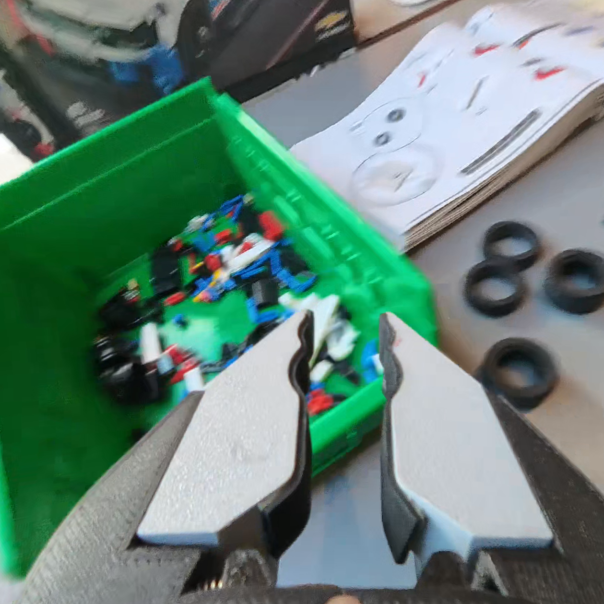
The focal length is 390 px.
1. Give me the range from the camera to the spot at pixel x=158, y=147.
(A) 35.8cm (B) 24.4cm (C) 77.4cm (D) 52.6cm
A
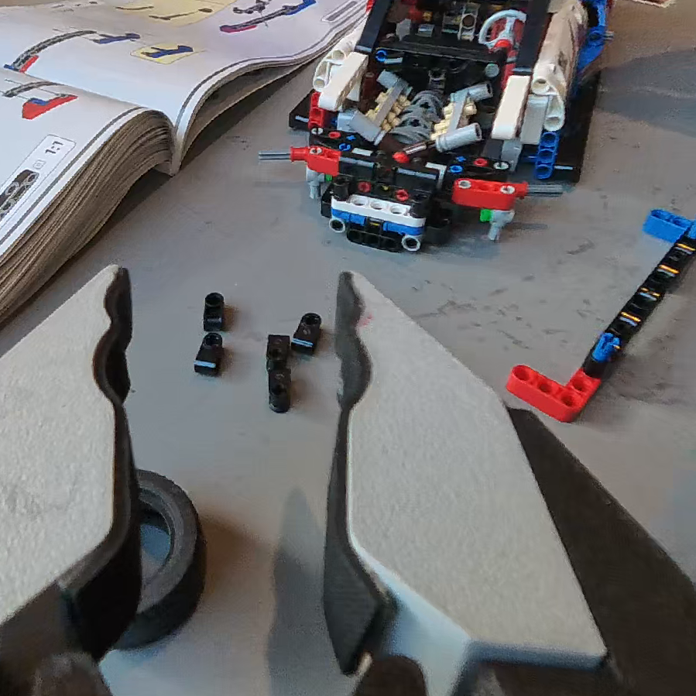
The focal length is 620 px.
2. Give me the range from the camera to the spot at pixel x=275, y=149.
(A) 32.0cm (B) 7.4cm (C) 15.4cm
A
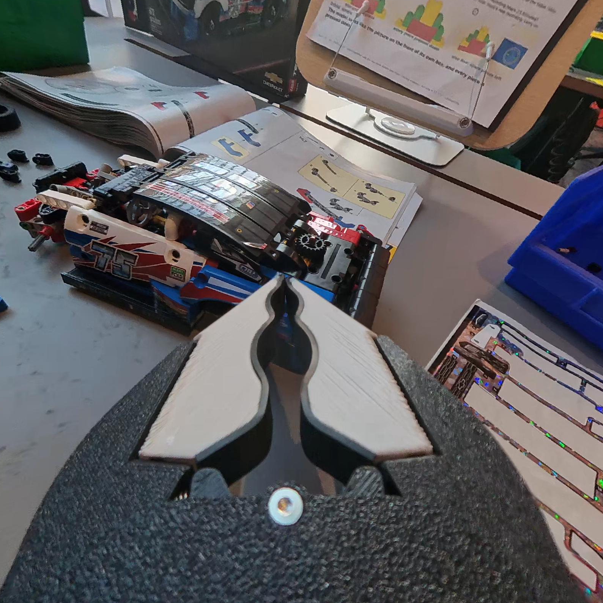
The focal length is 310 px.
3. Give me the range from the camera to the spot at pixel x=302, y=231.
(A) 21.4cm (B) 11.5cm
A
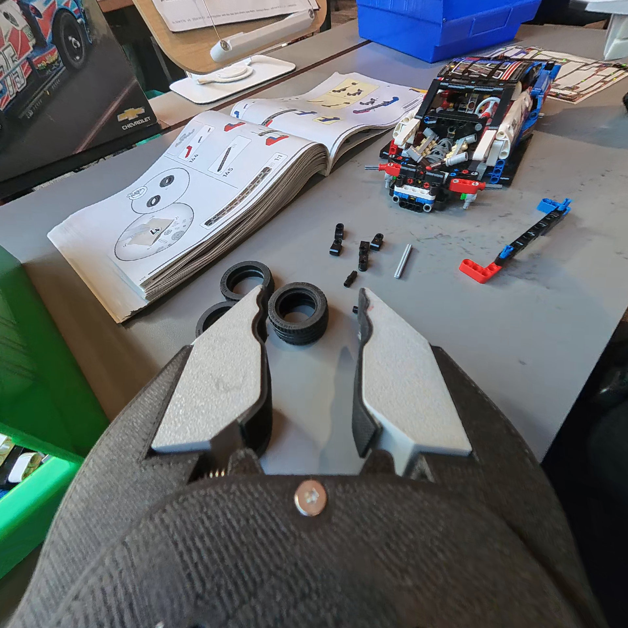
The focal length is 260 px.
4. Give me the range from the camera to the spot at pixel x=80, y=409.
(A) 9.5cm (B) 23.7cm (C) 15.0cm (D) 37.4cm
C
